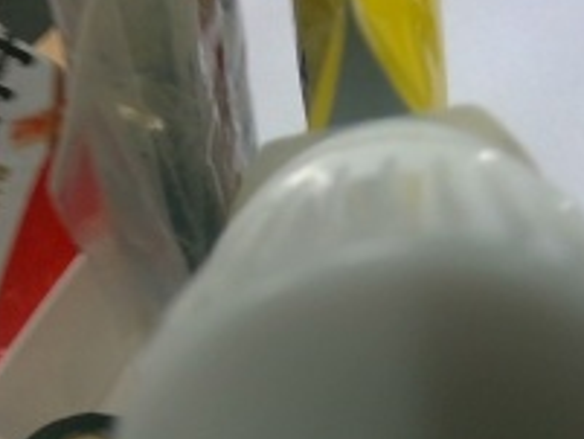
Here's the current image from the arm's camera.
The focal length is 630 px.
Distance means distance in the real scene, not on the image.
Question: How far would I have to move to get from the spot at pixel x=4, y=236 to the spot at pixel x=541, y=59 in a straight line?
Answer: 11.2 in

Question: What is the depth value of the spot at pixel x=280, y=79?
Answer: 15.0 in

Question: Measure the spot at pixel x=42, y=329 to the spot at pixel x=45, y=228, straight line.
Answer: 1.6 in

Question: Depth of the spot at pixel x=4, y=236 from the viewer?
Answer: 9.6 in

